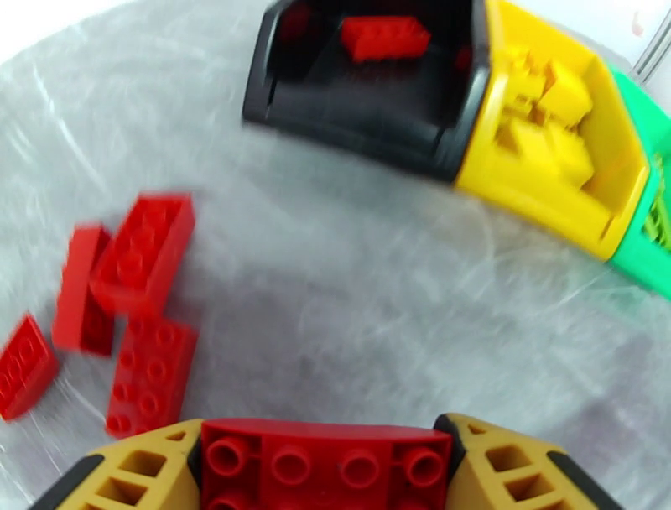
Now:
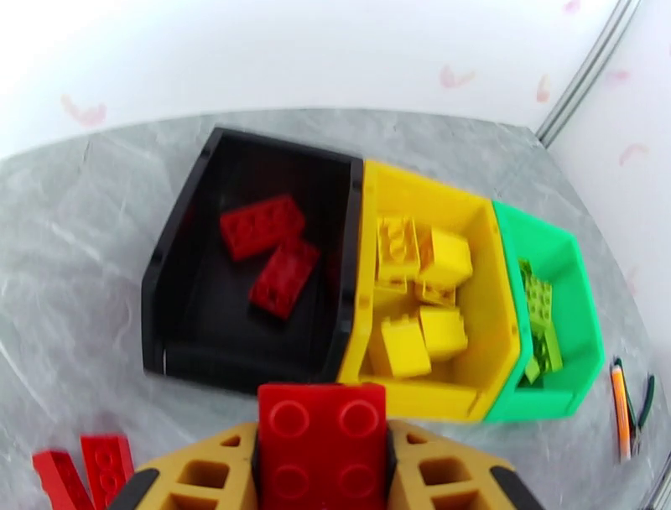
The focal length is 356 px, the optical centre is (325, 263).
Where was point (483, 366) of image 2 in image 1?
[612, 191]
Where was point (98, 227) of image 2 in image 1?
[208, 36]
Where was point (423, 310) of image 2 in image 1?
[549, 125]
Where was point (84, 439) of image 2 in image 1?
[139, 196]
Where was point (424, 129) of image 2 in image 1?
hidden
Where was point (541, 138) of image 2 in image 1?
[639, 72]
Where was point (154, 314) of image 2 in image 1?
[272, 43]
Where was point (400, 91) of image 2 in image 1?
out of view
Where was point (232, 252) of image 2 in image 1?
[354, 49]
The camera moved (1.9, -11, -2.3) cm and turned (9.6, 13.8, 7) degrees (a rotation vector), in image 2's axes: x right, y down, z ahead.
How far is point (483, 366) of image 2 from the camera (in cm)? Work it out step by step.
In image 1: (612, 191)
Lens distortion: too large to triangulate
Estimated depth ≈ 23.1 cm
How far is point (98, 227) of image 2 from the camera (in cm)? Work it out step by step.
In image 1: (208, 36)
Lens distortion: too large to triangulate
Estimated depth ≈ 26.6 cm
